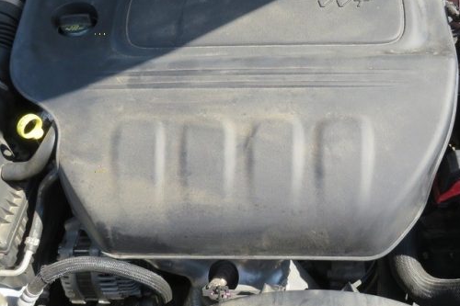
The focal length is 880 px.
Q1. So how far away from us is the black engine cover at [243, 88] in this picture? Answer in a sentence.
A1. From the lens, the black engine cover at [243, 88] is about 105.6 cm away.

Q2. Less than 260 cm between the lens and the point at [102, 16]? Answer yes or no.
A2. yes

Q3. Tell me the distance between the point at [92, 70] and the black engine cover at [243, 88]. Answer in a sentence.
A3. Measured in 3D, the distance from the point at [92, 70] to the black engine cover at [243, 88] is 19.4 cm.

Q4. Could you estimate how far the point at [92, 70] is from the camera? Answer in a sentence.
A4. The depth of the point at [92, 70] is 109.3 cm.

Q5. Need depth of the point at [43, 129] from the camera. Answer in a sentence.
A5. In camera coordinates, the point at [43, 129] has a depth of 109.8 cm.

